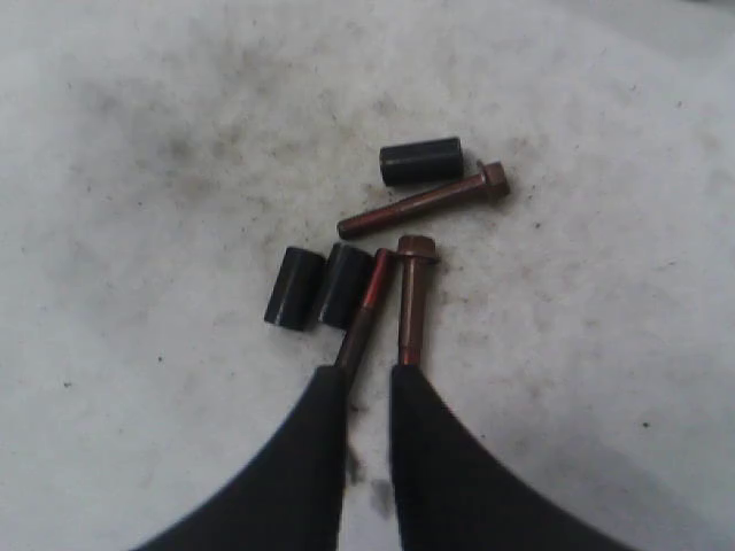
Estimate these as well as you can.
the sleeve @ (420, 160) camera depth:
23.2 cm
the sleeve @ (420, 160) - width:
1.7 cm
